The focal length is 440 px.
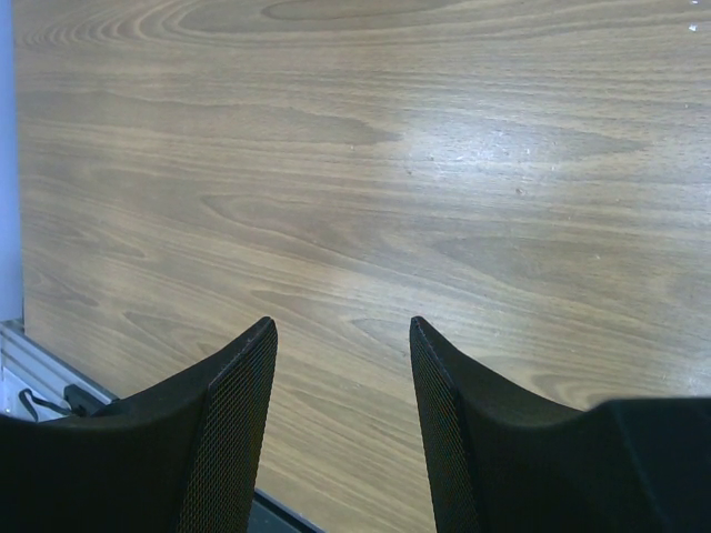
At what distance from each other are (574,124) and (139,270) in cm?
40.8

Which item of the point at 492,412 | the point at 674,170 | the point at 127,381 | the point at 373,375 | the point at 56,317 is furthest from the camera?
the point at 56,317

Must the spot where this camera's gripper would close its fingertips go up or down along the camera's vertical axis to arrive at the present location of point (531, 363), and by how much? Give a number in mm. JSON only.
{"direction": "down", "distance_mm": 36}

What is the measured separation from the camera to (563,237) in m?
0.236

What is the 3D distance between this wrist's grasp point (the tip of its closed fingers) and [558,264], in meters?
0.149

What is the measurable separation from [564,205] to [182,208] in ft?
1.037

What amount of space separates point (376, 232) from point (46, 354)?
0.535m

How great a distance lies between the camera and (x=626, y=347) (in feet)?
0.745

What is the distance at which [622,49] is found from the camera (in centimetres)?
21.2

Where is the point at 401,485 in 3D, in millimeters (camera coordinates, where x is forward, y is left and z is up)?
(311, -31, -156)

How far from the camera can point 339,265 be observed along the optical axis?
31.4cm

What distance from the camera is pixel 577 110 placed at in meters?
0.225

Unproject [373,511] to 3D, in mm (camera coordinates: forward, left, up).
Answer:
(327, -12, -183)

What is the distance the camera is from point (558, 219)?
0.237m

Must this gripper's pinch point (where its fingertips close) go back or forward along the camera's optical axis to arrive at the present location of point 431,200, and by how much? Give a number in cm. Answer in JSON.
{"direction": "forward", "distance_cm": 12.3}

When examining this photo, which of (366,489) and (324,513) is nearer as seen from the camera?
(366,489)

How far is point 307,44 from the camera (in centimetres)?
30.5

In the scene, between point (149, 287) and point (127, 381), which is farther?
point (127, 381)

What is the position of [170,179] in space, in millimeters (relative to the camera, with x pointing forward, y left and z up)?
(399, 173, 82)

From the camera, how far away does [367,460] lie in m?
0.324

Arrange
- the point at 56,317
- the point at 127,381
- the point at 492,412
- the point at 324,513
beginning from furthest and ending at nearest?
the point at 56,317, the point at 127,381, the point at 324,513, the point at 492,412

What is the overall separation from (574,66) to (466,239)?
4.22 inches

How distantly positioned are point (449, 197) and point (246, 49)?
0.202 meters

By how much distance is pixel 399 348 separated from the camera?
29.8 cm

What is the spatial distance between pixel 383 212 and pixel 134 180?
27.8 centimetres

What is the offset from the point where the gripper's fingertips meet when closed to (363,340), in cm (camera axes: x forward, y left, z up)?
(16.2, -1.0, -3.1)

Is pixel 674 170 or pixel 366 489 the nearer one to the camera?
pixel 674 170
